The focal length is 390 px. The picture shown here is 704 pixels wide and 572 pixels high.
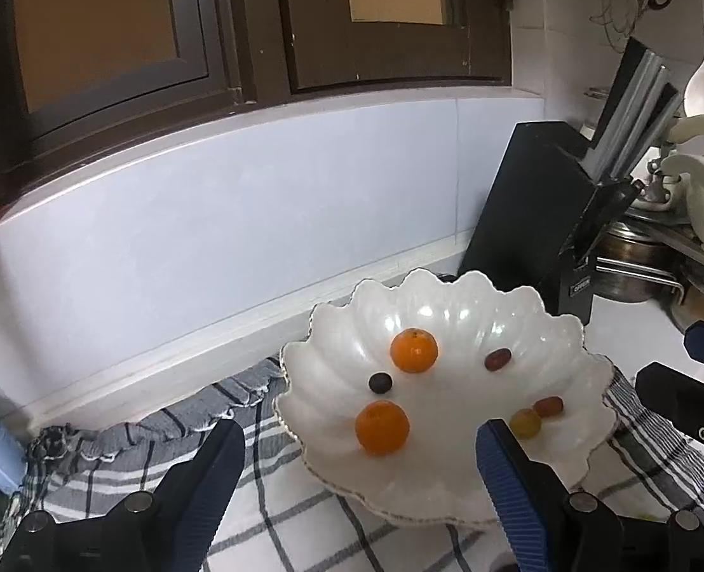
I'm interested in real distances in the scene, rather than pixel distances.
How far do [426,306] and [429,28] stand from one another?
363 mm

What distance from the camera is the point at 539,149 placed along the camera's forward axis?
320 mm

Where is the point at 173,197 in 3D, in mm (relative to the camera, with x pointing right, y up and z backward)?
(-158, 81, -318)

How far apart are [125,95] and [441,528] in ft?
1.763

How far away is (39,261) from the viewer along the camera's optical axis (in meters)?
0.268

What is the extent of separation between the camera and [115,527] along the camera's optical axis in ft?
0.194

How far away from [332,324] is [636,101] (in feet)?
1.121

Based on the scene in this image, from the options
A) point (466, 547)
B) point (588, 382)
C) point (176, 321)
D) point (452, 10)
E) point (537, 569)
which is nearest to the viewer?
point (537, 569)

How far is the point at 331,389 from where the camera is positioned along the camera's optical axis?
352mm

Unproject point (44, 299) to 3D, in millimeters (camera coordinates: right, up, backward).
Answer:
(-287, -4, -283)

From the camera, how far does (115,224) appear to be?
0.297 metres

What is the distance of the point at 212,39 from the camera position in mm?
381

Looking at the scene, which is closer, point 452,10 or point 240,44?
point 240,44

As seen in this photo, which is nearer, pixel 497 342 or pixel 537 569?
pixel 537 569

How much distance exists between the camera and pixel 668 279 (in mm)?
382

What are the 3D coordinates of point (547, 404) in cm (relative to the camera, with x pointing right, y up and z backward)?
(17.3, -10.2, -30.3)

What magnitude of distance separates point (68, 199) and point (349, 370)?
0.309 meters

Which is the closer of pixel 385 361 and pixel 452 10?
pixel 385 361

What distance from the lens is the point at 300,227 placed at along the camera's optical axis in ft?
1.303

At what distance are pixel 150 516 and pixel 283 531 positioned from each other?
0.236 meters

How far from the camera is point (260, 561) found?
23.3 cm

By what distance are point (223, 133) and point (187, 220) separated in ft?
0.281

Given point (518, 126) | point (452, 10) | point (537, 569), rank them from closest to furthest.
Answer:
1. point (537, 569)
2. point (518, 126)
3. point (452, 10)
